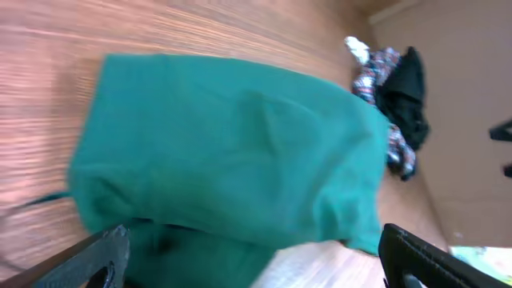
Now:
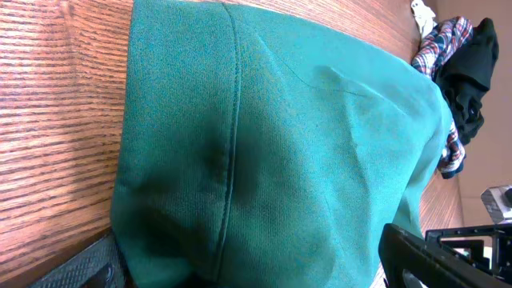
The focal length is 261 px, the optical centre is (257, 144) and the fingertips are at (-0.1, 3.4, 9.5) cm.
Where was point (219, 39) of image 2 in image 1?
[154, 78]
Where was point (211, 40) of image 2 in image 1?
[149, 79]
